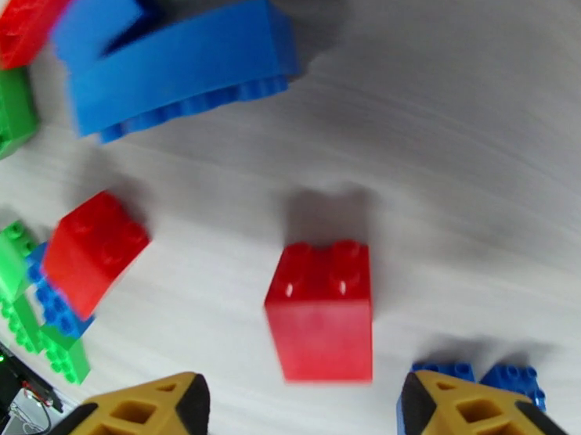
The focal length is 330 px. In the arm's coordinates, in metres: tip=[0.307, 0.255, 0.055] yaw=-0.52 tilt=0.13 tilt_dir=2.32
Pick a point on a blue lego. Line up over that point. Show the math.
Blue lego: pixel (231, 53)
Where the gripper would land: (321, 365)
Offset right in the image ≈ -0.020 m
Offset up in the image ≈ 0.090 m
Image right, in the arm's axes = (cos(yaw), sin(yaw)) = (cos(-0.52), sin(-0.52)) = (0.868, -0.497)
Image up, in the arm's axes = (-sin(yaw), cos(yaw)) = (0.497, 0.868)
Move = offset right × image right + offset up × image up = -0.020 × (0.868, -0.497) + 0.090 × (0.497, 0.868) = (0.027, 0.088) m
Goal = tip + move = (0.307, 0.255) + (0.027, 0.088) = (0.334, 0.343) m
Length of the move = √(0.027² + 0.088²) = 0.092 m
Lined up to begin with (within 0.02 m)? 0.092 ≥ 0.02, so no
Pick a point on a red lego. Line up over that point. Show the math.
Red lego: pixel (318, 301)
Where the gripper would land: (321, 365)
Offset right in the image ≈ -0.002 m
Offset up in the image ≈ 0.025 m
Image right, in the arm's axes = (cos(yaw), sin(yaw)) = (cos(-0.52), sin(-0.52)) = (0.868, -0.497)
Image up, in the arm's axes = (-sin(yaw), cos(yaw)) = (0.497, 0.868)
Move = offset right × image right + offset up × image up = -0.002 × (0.868, -0.497) + 0.025 × (0.497, 0.868) = (0.011, 0.023) m
Goal = tip + move = (0.307, 0.255) + (0.011, 0.023) = (0.318, 0.278) m
Length of the move = √(0.011² + 0.023²) = 0.025 m
Lined up to begin with (within 0.02 m)? 0.025 ≥ 0.02, so no
